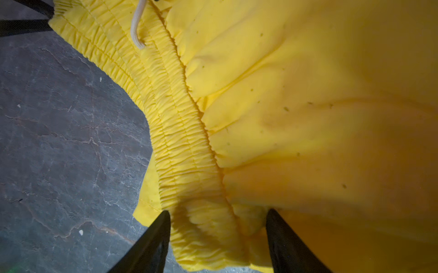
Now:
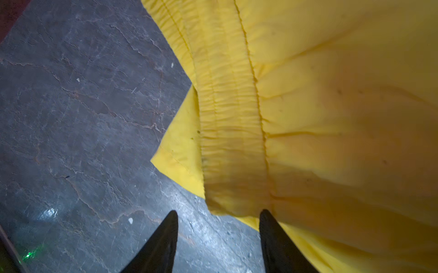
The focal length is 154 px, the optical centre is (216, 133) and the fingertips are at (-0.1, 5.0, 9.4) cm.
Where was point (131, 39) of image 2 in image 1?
[61, 60]
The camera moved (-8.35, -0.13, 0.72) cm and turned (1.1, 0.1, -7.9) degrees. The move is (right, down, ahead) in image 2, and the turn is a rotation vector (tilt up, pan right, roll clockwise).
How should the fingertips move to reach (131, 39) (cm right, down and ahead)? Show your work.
Match in image 1: (61, 60)
Lens distortion: small
Corrected for the turn = (61, 60) rotated by (-1.1, -0.1, 7.9) degrees = (73, 43)
Parallax in x = 73 - 131 = -58 px
Pixels from centre = 73 - 216 = -143 px
Depth = (focal length × move right - pixels from centre × move ahead) / parallax = (154 × (-8.35) - (-143) × 0.72) / (-58) = (-1285.9 - (-102.96)) / (-58) = -1182.94 / (-58) = 20.4 cm
Right of the camera ≈ -11.4 cm
Down from the camera ≈ -11.6 cm
From the fingertips = (right, down, depth) - fingertips = (-11.4, -11.6, 20.4) - (-0.1, 5.0, 9.4) = (-11.3, -16.6, 11.0) cm
Between the fingers? no
